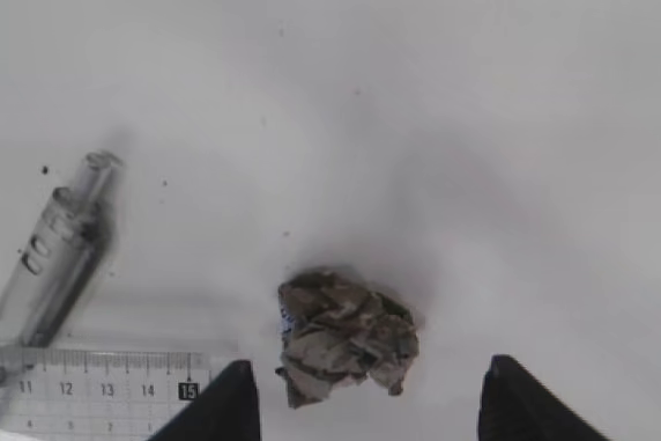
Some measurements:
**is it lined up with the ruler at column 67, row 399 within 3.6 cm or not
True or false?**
False.

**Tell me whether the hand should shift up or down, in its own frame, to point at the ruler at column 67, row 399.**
down

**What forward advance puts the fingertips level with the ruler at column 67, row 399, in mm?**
22

